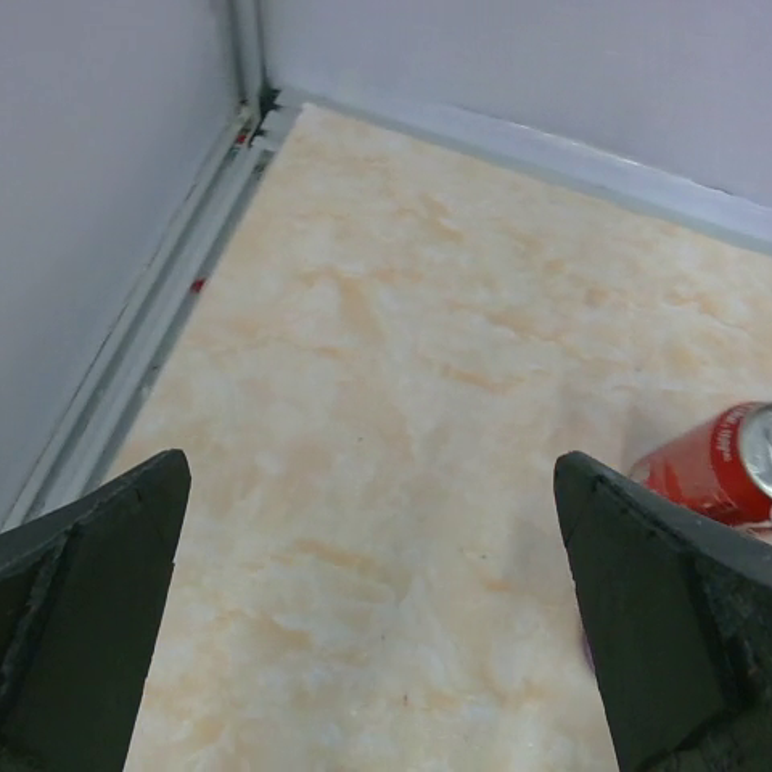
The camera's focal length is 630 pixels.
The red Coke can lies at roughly 292 mm from the camera.
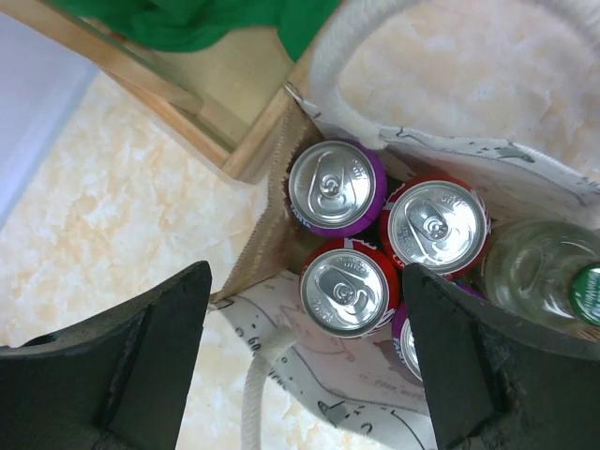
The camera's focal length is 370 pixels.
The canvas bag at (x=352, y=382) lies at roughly 230 mm from the camera.
